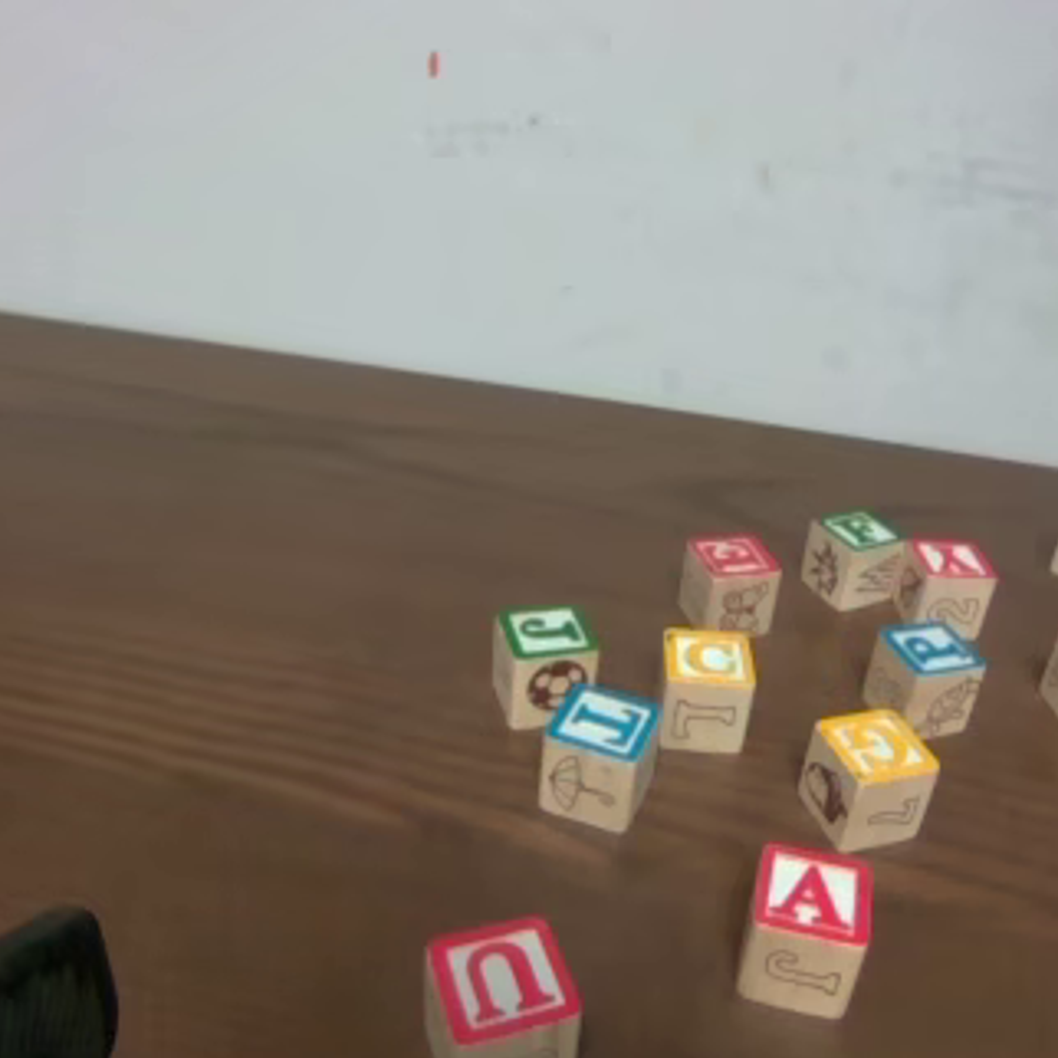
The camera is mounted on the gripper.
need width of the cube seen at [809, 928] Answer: 3.0 centimeters
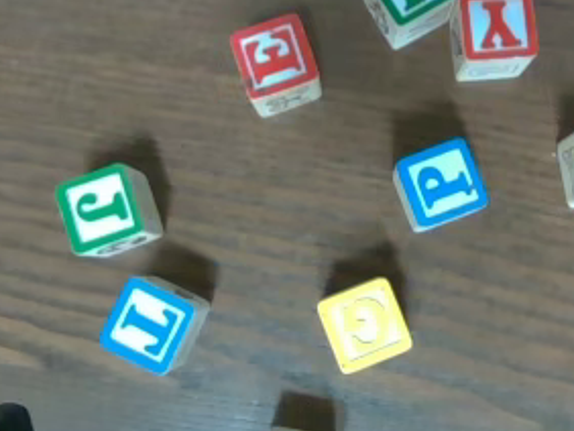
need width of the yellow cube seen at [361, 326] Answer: 3.1 centimeters
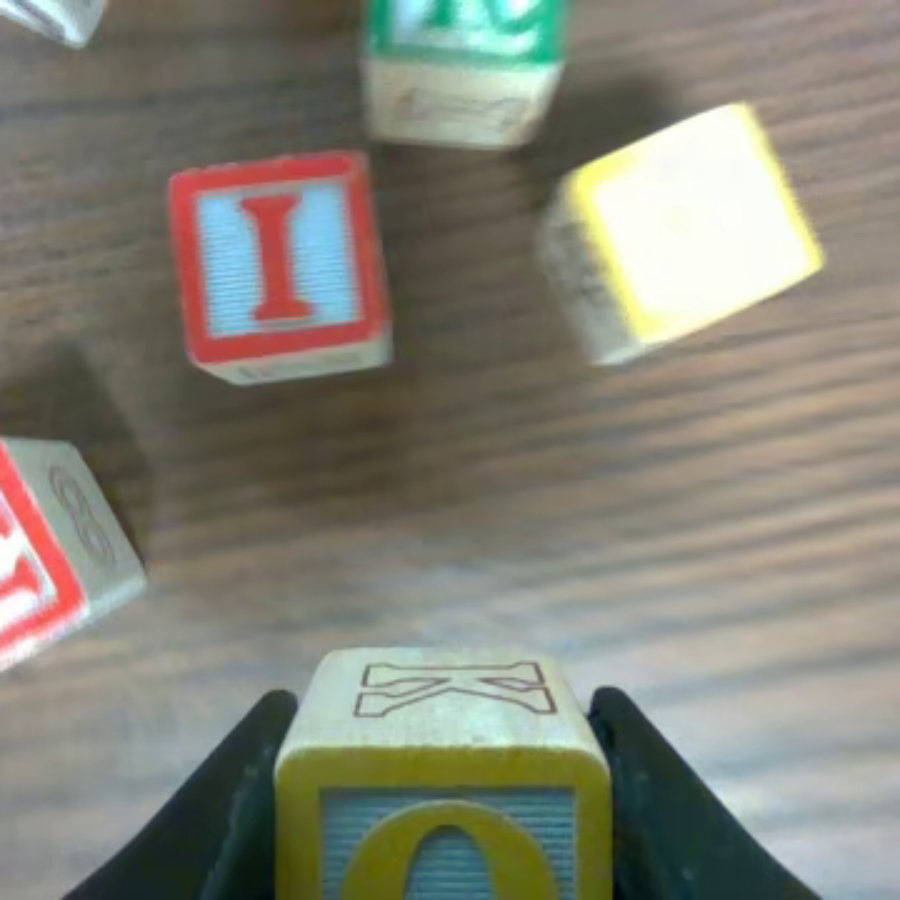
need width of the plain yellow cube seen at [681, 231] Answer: 3.0 centimeters
